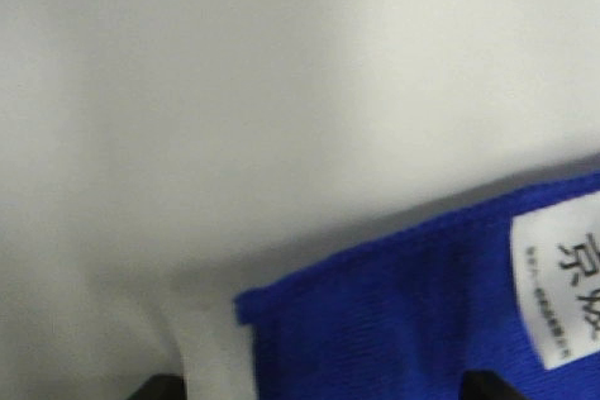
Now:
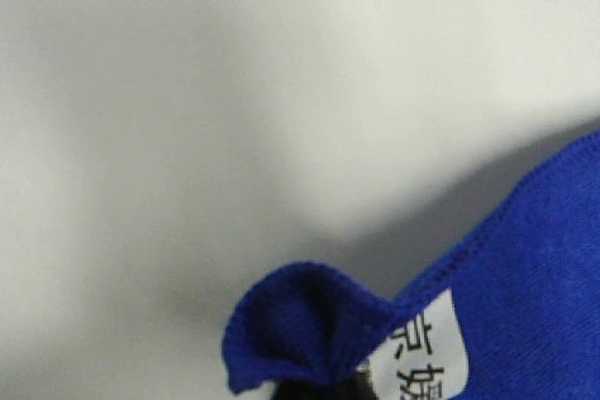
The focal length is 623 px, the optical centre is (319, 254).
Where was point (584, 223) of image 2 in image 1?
out of view
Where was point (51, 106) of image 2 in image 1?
out of view
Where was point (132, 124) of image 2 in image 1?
out of view
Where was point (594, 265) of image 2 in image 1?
out of view
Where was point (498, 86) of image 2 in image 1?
out of view
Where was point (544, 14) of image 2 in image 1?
out of view
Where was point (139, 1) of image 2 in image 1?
out of view
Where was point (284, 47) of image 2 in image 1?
out of view
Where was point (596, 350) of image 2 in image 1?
out of view
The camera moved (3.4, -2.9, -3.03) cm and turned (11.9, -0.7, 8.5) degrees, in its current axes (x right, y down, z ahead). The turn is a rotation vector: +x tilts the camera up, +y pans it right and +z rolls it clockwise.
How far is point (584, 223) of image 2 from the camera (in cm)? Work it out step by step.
Same point in image 1: out of view, so can't triangulate
Depth by eye ≈ 17.8 cm
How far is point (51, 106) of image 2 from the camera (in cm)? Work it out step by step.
Same point in image 1: out of view, so can't triangulate
Depth by eye ≈ 13.9 cm
